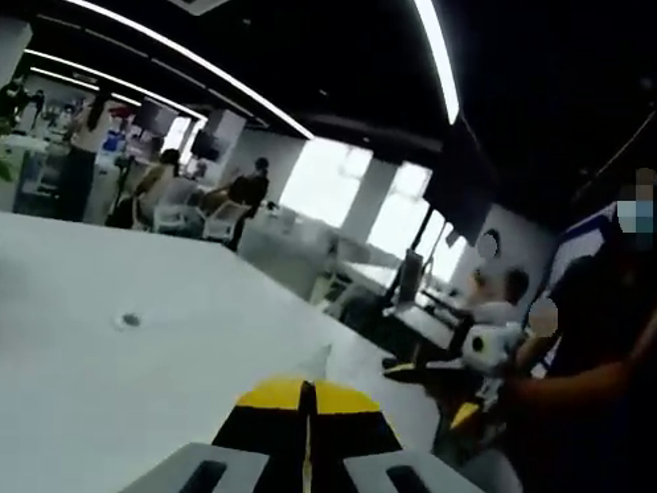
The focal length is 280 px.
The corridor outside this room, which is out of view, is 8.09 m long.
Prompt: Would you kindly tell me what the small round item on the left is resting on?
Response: The white table

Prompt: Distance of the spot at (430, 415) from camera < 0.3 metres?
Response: No

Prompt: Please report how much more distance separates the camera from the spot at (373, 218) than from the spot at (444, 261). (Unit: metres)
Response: About 0.84 metres

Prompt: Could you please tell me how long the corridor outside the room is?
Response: 8.09 m

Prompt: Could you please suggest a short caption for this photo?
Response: Gripper's view of a busy office

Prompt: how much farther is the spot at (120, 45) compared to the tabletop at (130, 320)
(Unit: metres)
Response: About 2.34 metres

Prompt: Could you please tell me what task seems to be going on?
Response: A gripper seems to be held over or near a white table in an office, perhaps to handle something on it.

